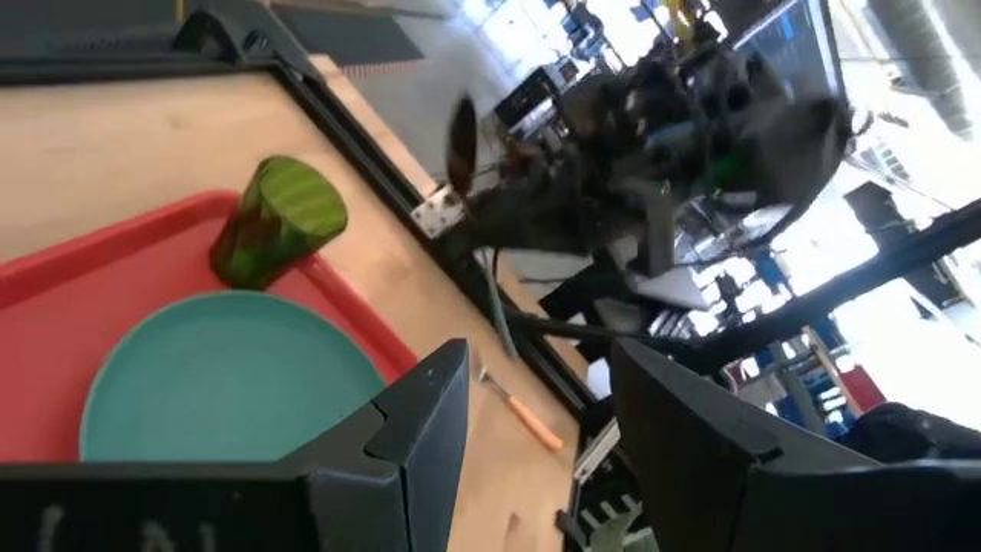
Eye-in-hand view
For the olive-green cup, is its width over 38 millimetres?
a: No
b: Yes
b
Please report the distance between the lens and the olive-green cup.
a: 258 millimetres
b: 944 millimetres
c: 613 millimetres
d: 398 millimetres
d
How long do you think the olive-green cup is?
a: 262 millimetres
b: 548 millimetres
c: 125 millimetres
c
